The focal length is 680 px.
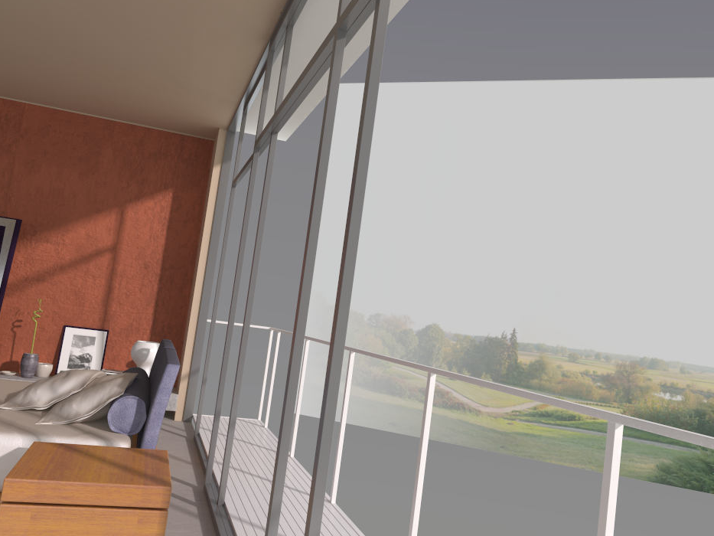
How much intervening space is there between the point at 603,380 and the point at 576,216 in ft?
17.6

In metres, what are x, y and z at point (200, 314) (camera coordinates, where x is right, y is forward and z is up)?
(-1.66, 7.23, -0.49)

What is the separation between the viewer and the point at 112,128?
7624 mm

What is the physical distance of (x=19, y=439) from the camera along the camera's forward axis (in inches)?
119

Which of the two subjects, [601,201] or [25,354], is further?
[601,201]

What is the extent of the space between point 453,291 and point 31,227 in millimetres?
17635

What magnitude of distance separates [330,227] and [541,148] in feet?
26.7

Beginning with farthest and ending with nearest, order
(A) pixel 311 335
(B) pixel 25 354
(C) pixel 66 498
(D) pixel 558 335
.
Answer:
1. (A) pixel 311 335
2. (D) pixel 558 335
3. (B) pixel 25 354
4. (C) pixel 66 498

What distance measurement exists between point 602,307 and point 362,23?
20.7m

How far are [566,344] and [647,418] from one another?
3218 millimetres

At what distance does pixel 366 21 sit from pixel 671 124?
65.9 ft

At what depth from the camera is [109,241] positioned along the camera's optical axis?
7.57 m

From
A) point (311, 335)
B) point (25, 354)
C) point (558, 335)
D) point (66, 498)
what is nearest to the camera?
point (66, 498)

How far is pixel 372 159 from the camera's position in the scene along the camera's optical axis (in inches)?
998

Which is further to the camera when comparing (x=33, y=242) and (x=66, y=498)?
(x=33, y=242)

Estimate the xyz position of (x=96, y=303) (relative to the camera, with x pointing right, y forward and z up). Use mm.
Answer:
(-2868, 7500, -391)

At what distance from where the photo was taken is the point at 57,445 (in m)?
2.93

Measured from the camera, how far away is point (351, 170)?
84.1 ft

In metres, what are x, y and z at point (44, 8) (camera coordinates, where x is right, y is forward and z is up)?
(-2.21, 4.80, 1.83)

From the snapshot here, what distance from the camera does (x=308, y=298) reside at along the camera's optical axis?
2.57 metres

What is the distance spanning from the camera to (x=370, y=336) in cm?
2451

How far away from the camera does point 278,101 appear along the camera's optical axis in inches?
170

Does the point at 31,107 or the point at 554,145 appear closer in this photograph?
the point at 31,107
